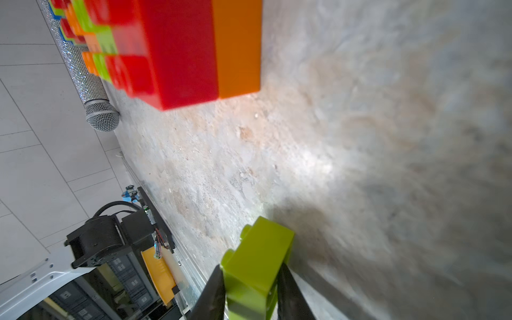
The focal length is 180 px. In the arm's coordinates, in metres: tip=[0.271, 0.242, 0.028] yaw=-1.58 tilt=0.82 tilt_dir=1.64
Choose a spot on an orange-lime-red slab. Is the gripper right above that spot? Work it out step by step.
Orange-lime-red slab: at (188, 55)
Going straight down, the gripper lands at: (273, 249)
Error right in the image ~ -0.012 m
Error up in the image ~ 0.092 m
Image right, in the arm's axes = (cos(yaw), sin(yaw)) = (cos(-1.58), sin(-1.58)) = (-0.009, -1.000)
Image up, in the arm's axes = (-sin(yaw), cos(yaw)) = (1.000, -0.009)
Move = error right * image right + error up * image up = -0.012 * (-0.009, -1.000) + 0.092 * (1.000, -0.009) = (0.092, 0.011) m
New position = tip + move = (0.271, 0.242) + (0.092, 0.011) = (0.363, 0.253) m
Length of the move = sqrt(0.092**2 + 0.011**2) = 0.093 m
Lined up (within 0.02 m)? 0.093 >= 0.02, so no
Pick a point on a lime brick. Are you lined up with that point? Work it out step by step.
Lime brick: at (257, 263)
Going straight down, the gripper lands at: (273, 249)
Error right in the image ~ 0.009 m (measured parallel to the ground, though from here the point appears left of the landing spot)
Error up in the image ~ 0.019 m (measured parallel to the ground, though from here the point appears below the landing spot)
Image right, in the arm's axes = (cos(yaw), sin(yaw)) = (cos(-1.58), sin(-1.58)) = (-0.009, -1.000)
Image up, in the arm's axes = (-sin(yaw), cos(yaw)) = (1.000, -0.009)
Move = error right * image right + error up * image up = 0.009 * (-0.009, -1.000) + 0.019 * (1.000, -0.009) = (0.019, -0.009) m
New position = tip + move = (0.271, 0.242) + (0.019, -0.009) = (0.290, 0.233) m
Length of the move = sqrt(0.019**2 + (-0.009)**2) = 0.021 m
Lined up (within 0.02 m)? 0.021 >= 0.02, so no
